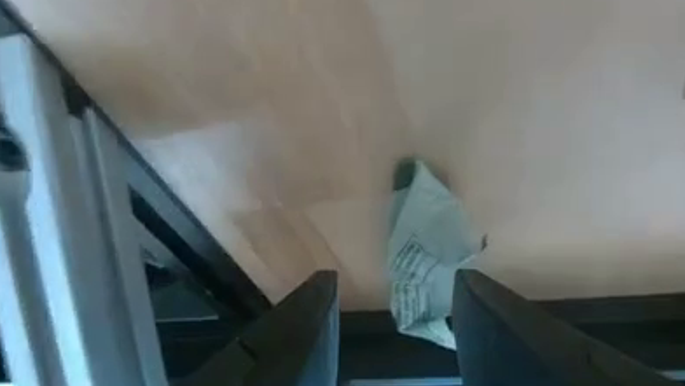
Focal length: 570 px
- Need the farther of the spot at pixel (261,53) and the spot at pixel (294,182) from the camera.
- As for the spot at pixel (261,53) and the spot at pixel (294,182), the farther away is the spot at pixel (294,182).
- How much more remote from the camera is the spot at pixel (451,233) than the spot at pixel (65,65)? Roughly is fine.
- Compared with the spot at pixel (65,65), the spot at pixel (451,233) is farther from the lens by 22 millimetres.
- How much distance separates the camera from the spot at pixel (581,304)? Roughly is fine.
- Measured from the camera, the spot at pixel (581,304) is 148 millimetres away.
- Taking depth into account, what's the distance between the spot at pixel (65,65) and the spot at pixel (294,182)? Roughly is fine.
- The direct distance between the spot at pixel (65,65) and the spot at pixel (294,182) works out to 48 millimetres.
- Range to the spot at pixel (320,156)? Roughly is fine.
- The distance from the camera to the spot at pixel (320,156) comes out to 112 millimetres.
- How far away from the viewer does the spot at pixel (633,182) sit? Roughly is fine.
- Measured from the camera, the spot at pixel (633,182) is 110 millimetres away.
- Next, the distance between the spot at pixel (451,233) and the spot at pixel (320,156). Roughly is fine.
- The segment joining the spot at pixel (451,233) and the spot at pixel (320,156) has a length of 32 millimetres.
